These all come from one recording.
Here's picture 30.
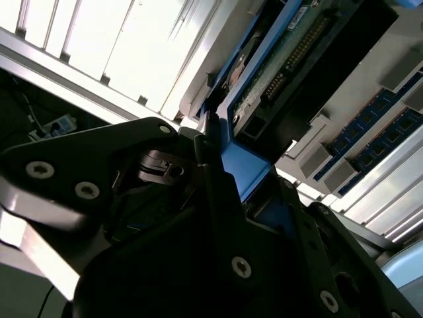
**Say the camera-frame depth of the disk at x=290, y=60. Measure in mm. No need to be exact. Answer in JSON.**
{"estimate_mm": 97}

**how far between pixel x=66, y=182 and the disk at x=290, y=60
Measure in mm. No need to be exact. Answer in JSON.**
{"estimate_mm": 85}

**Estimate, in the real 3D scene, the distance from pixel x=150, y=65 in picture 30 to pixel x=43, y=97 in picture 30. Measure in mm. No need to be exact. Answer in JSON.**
{"estimate_mm": 1078}

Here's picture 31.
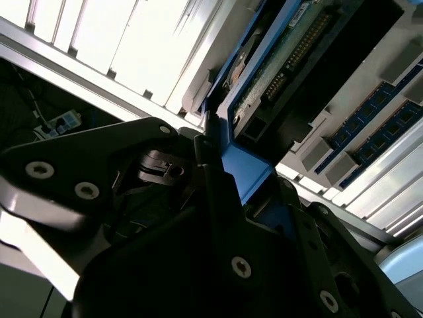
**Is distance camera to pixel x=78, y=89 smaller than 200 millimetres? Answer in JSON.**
{"estimate": false}

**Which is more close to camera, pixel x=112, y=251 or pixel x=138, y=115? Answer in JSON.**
{"estimate": "pixel x=112, y=251"}

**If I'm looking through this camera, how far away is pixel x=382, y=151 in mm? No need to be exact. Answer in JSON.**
{"estimate_mm": 255}

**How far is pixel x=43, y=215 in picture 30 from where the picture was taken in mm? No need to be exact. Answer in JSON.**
{"estimate_mm": 63}

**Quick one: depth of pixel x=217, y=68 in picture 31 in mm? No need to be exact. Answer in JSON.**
{"estimate_mm": 249}

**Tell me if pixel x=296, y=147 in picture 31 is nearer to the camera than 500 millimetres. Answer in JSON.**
{"estimate": true}

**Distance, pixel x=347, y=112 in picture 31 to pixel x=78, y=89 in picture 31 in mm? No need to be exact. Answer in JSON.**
{"estimate_mm": 275}

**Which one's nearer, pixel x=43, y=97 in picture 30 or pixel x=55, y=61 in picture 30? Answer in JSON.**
{"estimate": "pixel x=55, y=61 in picture 30"}

